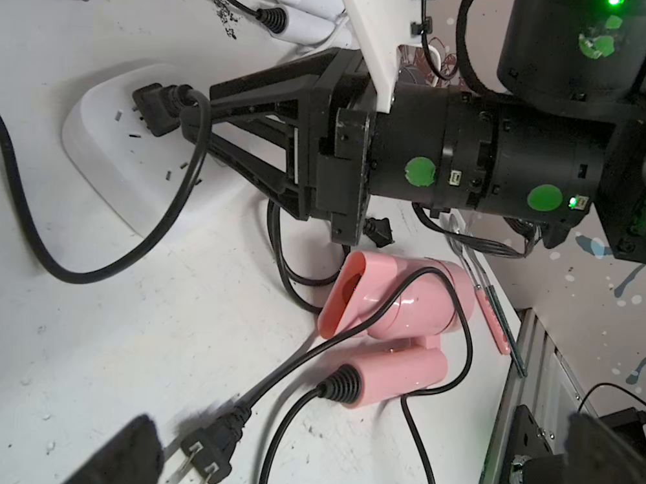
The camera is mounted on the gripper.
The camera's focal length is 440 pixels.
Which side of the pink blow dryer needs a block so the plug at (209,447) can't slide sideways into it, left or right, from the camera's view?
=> left
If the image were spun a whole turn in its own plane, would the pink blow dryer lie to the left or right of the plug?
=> right
